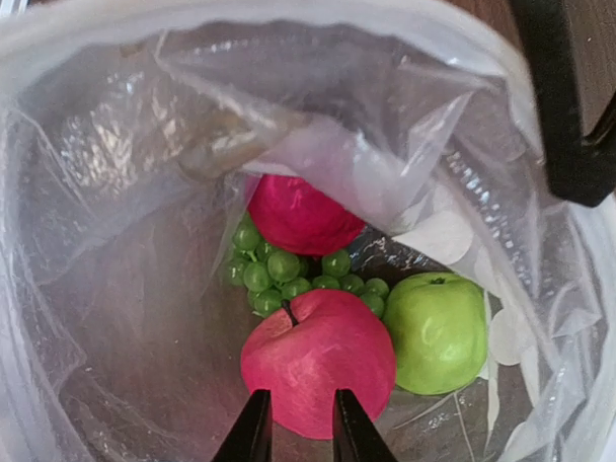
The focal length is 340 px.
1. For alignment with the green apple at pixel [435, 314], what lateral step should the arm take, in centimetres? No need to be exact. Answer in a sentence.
To be in line with the green apple at pixel [435, 314], the fingertips should slide 8 centimetres to the right.
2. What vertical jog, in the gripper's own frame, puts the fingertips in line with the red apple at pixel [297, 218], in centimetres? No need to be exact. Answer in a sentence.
The up/down offset of the red apple at pixel [297, 218] from the tool axis, in the gripper's own frame, is 2 centimetres up.
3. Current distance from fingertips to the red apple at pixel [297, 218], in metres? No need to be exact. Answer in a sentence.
The distance separating the red apple at pixel [297, 218] from the fingertips is 0.10 metres.
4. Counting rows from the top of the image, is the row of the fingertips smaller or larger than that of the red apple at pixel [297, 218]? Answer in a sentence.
The row number is larger for the fingertips.
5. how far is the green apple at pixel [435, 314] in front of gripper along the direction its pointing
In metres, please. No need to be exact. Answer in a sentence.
The green apple at pixel [435, 314] lies ahead of the gripper tips, along the gripper axis, by 0.08 metres.
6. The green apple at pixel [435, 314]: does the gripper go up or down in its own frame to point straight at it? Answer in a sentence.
In the tool frame, pointing straight at the green apple at pixel [435, 314] requires the gripper to move down.
